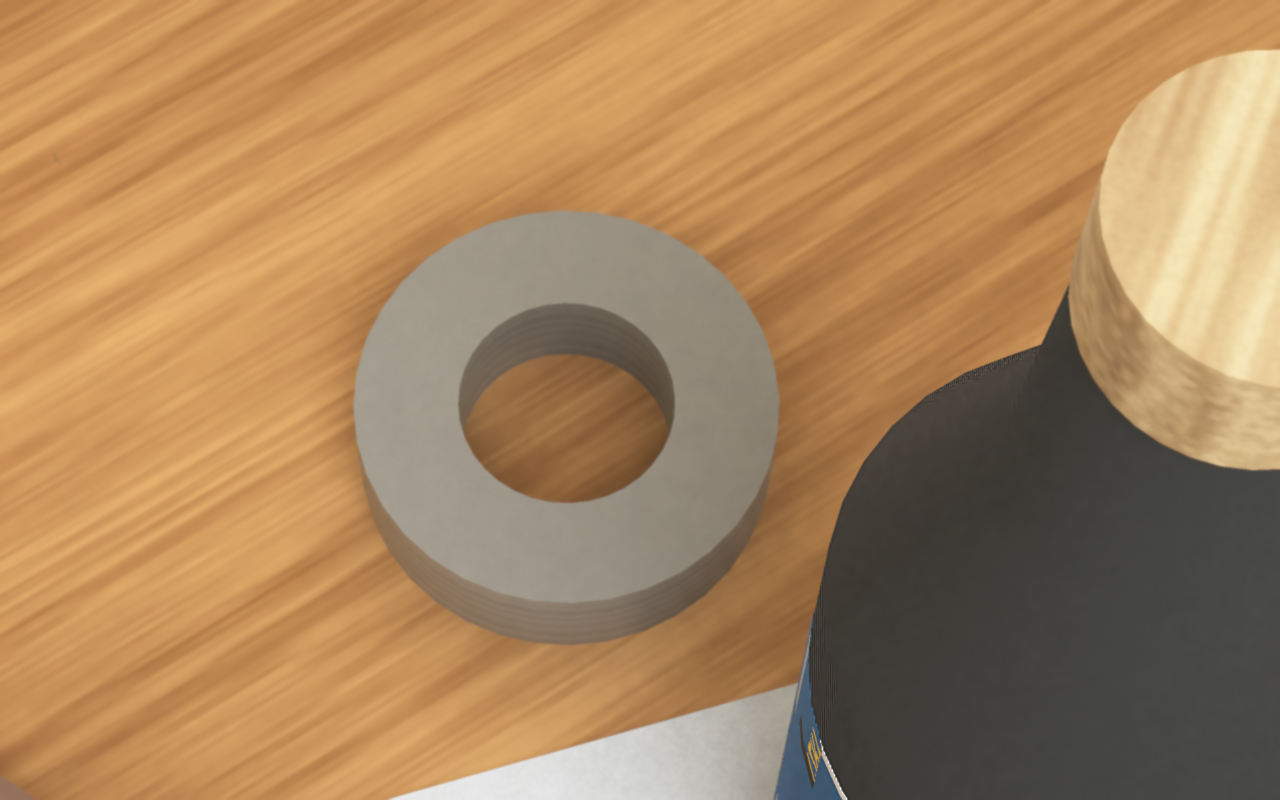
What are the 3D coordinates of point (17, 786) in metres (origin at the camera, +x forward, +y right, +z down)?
(0.459, -0.087, 0.054)

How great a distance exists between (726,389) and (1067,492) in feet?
0.638

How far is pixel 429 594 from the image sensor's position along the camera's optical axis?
49.2 centimetres

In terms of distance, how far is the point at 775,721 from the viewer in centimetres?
48.6

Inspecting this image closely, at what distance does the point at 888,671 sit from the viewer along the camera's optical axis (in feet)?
1.096

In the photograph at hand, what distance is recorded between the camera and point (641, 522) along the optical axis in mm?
478

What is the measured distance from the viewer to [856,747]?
1.137 feet

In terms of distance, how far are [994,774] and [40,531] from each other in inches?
8.25

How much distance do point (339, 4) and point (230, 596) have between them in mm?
102

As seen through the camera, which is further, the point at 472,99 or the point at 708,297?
the point at 472,99

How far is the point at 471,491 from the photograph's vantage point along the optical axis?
0.479 m

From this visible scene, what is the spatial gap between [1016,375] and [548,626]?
0.174 metres

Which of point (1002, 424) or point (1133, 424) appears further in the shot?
point (1002, 424)

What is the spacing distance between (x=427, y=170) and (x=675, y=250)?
0.159 feet

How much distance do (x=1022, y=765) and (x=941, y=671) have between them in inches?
0.48

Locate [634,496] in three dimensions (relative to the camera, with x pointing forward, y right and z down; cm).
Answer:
(47.9, -0.1, 1.4)

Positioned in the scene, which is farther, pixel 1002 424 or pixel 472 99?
pixel 472 99

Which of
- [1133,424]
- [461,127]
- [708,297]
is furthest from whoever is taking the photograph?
[461,127]

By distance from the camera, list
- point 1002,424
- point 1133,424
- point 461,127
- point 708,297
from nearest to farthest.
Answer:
point 1133,424 < point 1002,424 < point 708,297 < point 461,127

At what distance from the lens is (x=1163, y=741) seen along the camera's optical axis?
31.8 centimetres

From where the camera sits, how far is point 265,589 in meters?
0.492

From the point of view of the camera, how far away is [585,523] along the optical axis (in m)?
0.477

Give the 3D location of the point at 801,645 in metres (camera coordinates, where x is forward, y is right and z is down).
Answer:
(0.491, 0.024, 0.037)
